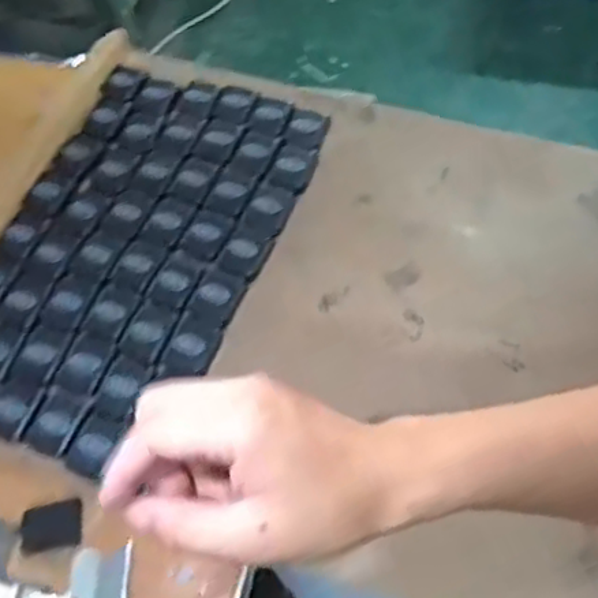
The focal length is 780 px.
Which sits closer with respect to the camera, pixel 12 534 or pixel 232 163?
pixel 12 534

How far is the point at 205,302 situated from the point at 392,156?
0.208 metres

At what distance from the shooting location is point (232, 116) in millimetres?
740

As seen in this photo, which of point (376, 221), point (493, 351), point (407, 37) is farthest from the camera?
point (407, 37)

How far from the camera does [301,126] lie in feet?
2.378

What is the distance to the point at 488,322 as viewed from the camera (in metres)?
0.626

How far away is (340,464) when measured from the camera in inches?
15.71

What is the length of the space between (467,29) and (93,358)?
1310mm

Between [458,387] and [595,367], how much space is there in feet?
0.344

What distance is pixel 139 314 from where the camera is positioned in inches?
26.39

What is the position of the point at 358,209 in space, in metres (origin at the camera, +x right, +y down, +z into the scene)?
(0.053, -0.079, 0.683)

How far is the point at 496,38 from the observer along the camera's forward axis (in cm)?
166.8

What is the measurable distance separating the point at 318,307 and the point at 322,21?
1.251 m

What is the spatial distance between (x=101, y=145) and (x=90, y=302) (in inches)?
6.40

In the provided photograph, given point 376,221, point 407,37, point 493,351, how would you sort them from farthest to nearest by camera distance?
1. point 407,37
2. point 376,221
3. point 493,351

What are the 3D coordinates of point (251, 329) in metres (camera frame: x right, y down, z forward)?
(-0.035, 0.022, 0.644)

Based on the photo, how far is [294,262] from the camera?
0.669 m

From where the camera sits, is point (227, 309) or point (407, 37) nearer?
point (227, 309)

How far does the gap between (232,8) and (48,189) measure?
118.1 cm

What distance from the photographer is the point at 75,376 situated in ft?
2.148

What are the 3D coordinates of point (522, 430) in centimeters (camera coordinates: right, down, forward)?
(12.0, 6.9, 42.1)

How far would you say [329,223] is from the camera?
681mm

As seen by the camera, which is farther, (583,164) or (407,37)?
(407,37)
